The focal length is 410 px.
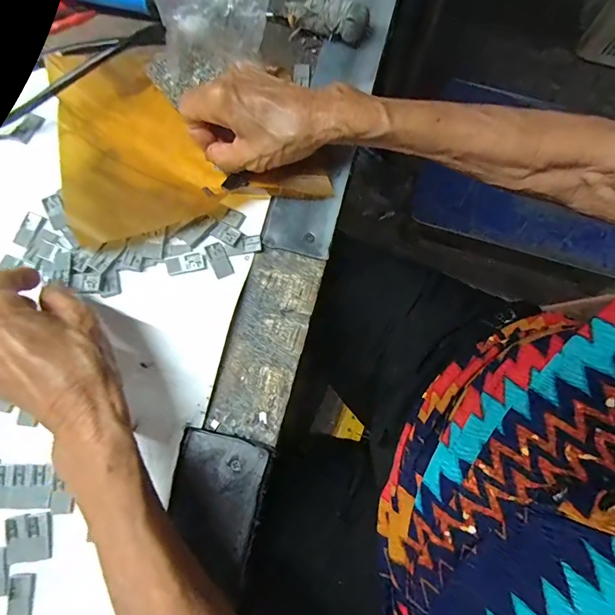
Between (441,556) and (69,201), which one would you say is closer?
(441,556)

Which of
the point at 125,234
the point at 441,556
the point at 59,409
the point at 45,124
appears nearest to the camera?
the point at 59,409

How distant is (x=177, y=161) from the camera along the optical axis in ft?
1.107

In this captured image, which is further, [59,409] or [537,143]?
[537,143]

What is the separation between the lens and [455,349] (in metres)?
0.370

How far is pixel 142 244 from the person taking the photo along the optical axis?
309 mm

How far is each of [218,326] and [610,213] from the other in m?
0.290

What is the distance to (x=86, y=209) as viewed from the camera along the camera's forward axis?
0.295 m

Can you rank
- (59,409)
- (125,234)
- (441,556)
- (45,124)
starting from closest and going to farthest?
1. (59,409)
2. (441,556)
3. (125,234)
4. (45,124)

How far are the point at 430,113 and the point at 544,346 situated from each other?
0.562 ft

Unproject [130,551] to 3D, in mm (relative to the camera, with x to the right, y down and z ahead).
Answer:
(-82, 114, 191)

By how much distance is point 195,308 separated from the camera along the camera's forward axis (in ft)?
0.990

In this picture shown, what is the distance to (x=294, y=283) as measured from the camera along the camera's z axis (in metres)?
0.312

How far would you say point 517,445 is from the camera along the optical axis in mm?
245

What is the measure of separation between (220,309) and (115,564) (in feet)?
0.533

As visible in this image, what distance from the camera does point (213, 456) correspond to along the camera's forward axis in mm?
268

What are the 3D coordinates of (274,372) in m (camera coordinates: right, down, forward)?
(-0.023, 0.047, 0.294)

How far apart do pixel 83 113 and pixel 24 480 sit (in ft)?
0.932

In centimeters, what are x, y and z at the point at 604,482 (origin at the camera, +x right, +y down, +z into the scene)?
(15.3, 9.0, 21.2)

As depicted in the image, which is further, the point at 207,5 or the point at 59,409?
the point at 207,5

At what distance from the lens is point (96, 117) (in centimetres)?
34.4

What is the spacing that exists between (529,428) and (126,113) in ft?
1.261

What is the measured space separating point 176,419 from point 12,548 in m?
0.126
